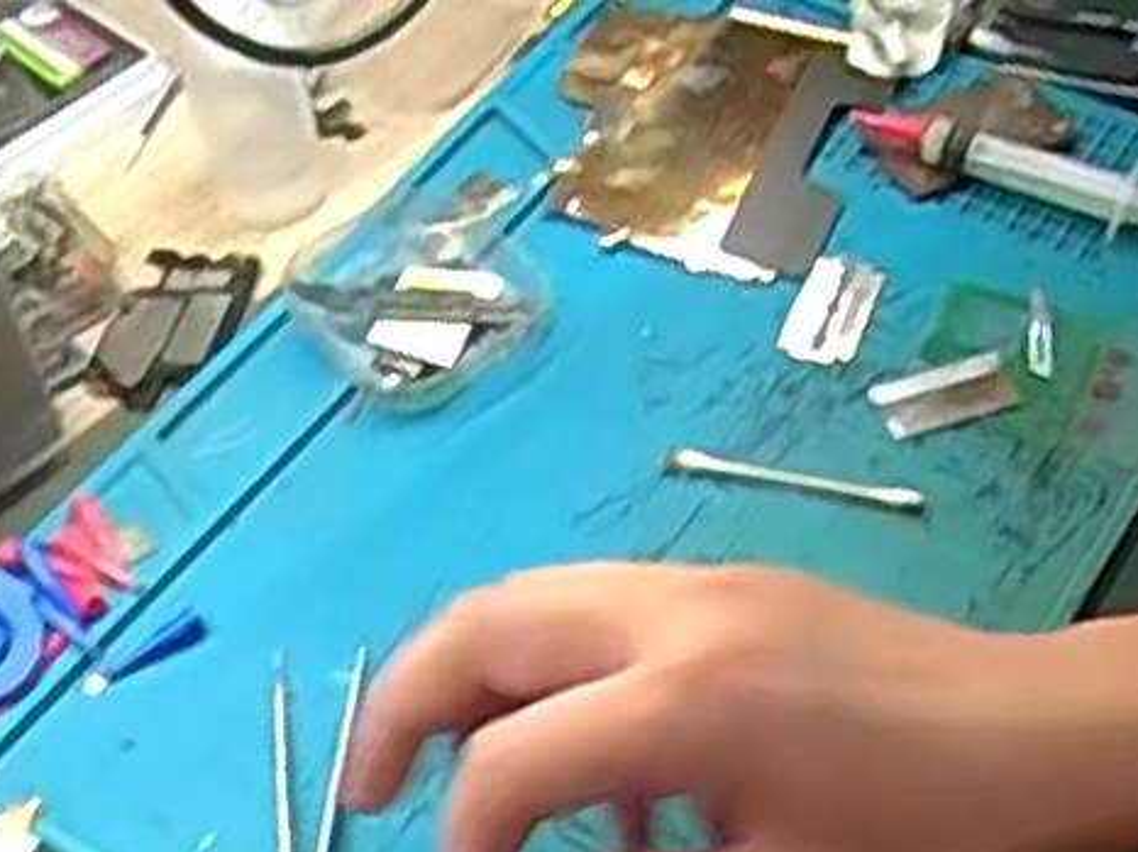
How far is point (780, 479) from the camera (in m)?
0.477
